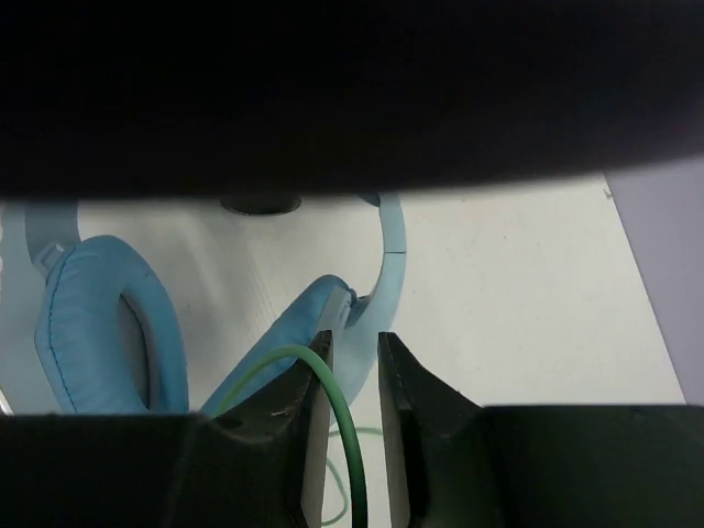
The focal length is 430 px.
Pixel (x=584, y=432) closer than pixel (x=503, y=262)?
Yes.

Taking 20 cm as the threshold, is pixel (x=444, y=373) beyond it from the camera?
Yes.

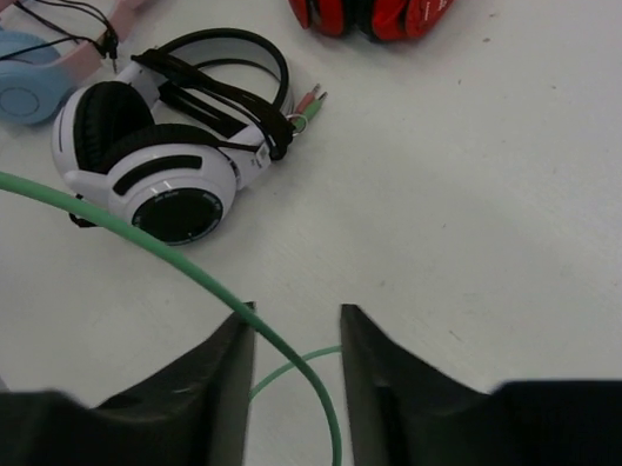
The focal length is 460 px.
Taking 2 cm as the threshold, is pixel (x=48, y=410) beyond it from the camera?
Yes.

